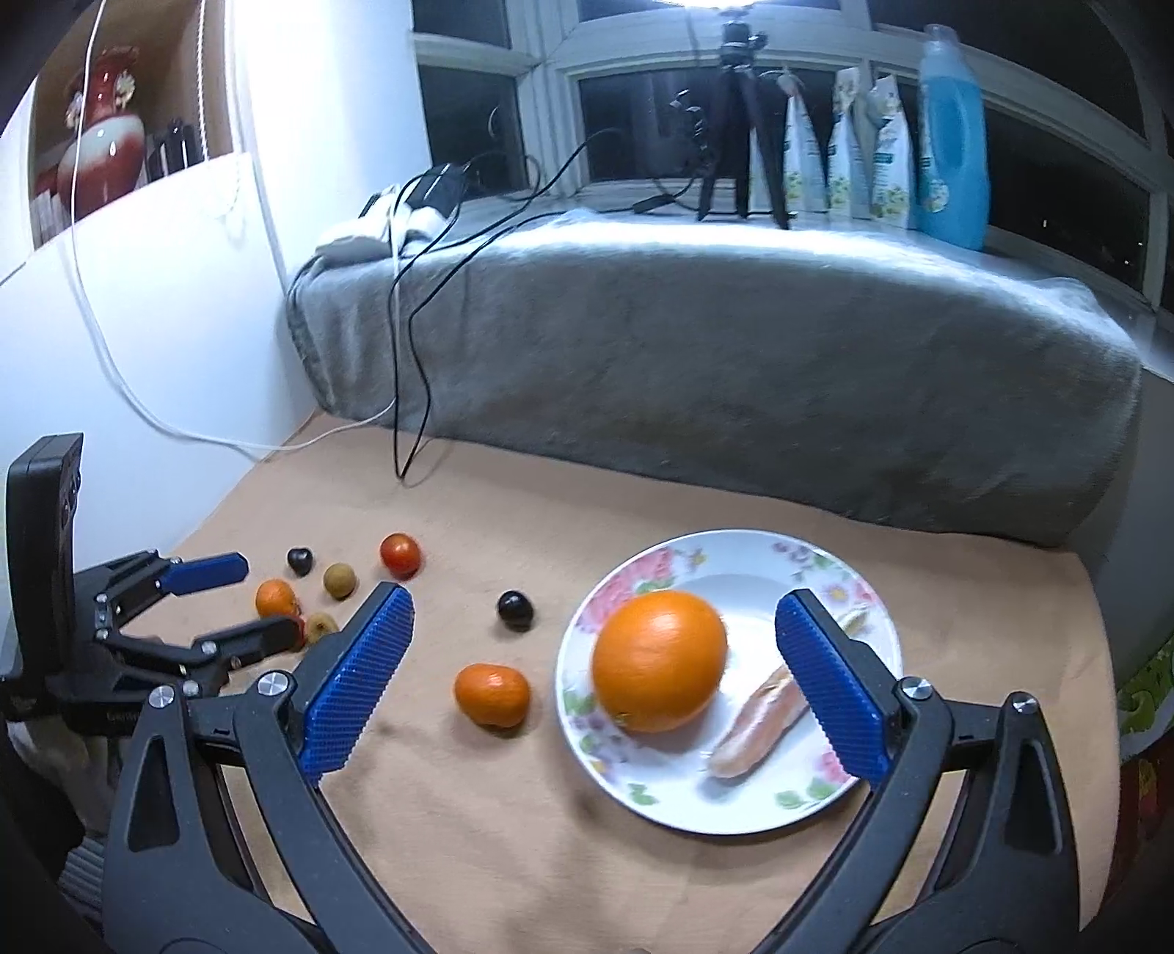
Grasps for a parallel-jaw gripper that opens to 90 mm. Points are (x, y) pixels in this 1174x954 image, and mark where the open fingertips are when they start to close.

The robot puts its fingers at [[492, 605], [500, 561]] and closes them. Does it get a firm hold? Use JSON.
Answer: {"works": false, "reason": "misses"}

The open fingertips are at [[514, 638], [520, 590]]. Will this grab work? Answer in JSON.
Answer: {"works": true}

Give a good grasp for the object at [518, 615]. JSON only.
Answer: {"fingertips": [[517, 647], [521, 583]]}

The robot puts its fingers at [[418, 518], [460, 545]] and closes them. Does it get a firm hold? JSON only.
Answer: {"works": false, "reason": "misses"}

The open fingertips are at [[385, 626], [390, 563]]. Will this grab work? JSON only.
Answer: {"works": false, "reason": "finger_hits_object"}

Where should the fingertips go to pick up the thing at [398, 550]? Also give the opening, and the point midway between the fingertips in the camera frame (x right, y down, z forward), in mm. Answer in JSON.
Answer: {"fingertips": [[407, 591], [418, 531]], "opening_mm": 60, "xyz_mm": [-132, 71, 311]}

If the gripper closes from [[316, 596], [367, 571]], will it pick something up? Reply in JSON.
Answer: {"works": true}

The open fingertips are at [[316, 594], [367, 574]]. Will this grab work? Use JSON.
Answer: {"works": true}

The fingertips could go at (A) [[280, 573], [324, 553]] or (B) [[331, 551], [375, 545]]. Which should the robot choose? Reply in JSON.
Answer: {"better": "A", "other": "misses"}

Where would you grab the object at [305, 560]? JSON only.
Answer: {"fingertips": [[282, 577], [321, 546]]}

